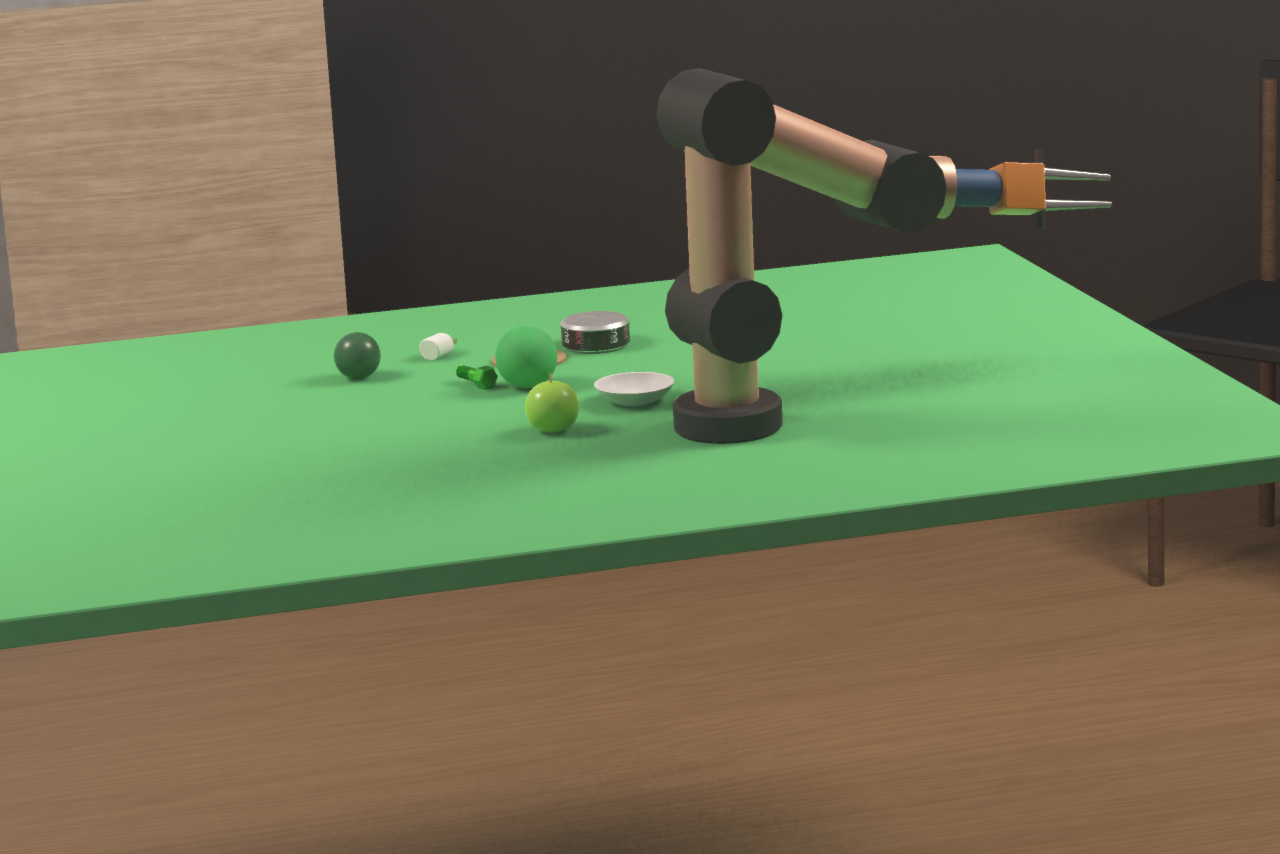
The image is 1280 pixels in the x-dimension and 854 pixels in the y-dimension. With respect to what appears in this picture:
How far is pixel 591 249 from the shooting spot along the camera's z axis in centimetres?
690.2

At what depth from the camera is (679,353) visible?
12.354 feet

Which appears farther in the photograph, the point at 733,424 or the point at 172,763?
the point at 172,763

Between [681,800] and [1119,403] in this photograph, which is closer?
[1119,403]

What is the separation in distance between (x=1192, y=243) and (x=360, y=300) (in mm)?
2336

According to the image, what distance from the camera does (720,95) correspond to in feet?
10.77

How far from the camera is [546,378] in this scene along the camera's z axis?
3631 millimetres

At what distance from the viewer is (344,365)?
369.8cm

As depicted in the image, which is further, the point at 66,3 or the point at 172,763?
the point at 66,3

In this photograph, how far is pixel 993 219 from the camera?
6162 millimetres

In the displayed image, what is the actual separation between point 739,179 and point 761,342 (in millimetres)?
182

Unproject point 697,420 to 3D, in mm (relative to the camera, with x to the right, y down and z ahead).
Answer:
(63, -7, 3388)

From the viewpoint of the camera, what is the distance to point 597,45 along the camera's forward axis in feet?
22.11

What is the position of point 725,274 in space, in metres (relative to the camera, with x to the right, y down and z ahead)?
(0.093, -0.166, 3.357)

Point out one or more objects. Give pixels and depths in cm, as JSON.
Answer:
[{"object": "ball", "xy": [357, 355], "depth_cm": 369.2}, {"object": "can", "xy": [595, 332], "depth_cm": 377.1}]

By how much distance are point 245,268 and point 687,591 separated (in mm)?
1690

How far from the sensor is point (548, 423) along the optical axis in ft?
11.28

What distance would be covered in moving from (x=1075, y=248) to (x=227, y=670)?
6.368ft
